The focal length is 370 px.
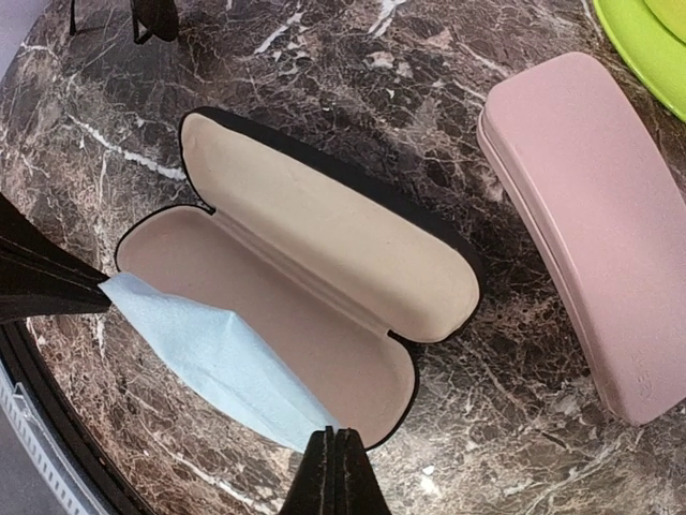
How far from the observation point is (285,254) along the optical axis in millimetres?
178

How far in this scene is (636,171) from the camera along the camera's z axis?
0.11 meters

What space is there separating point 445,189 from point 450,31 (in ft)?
0.30

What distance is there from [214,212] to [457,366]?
0.15 m

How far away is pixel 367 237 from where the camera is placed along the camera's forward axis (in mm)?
135

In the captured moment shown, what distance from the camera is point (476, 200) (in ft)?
0.53

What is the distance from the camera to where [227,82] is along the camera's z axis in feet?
0.67

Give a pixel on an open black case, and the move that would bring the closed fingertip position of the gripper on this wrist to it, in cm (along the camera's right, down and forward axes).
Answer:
(322, 248), offset (-0.5, -5.6, 6.5)

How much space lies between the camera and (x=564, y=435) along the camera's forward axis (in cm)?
14.2

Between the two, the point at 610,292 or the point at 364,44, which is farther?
the point at 364,44

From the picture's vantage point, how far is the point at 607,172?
0.388ft

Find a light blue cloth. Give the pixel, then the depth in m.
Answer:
(214, 354), 0.122 m

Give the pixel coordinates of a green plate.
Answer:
[643, 43]

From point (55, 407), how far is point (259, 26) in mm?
343

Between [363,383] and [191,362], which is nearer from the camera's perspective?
[191,362]

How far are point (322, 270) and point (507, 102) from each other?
0.11 m

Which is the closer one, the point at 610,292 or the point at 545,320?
the point at 610,292

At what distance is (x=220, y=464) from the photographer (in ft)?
0.63

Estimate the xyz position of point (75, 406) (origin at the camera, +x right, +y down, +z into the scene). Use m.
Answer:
(-0.208, 0.119, 0.230)

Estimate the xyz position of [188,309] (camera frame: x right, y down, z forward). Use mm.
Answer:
(-51, 18, 123)

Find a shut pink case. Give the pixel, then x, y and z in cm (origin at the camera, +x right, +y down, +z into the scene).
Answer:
[584,225], at (9.9, -1.3, 12.1)
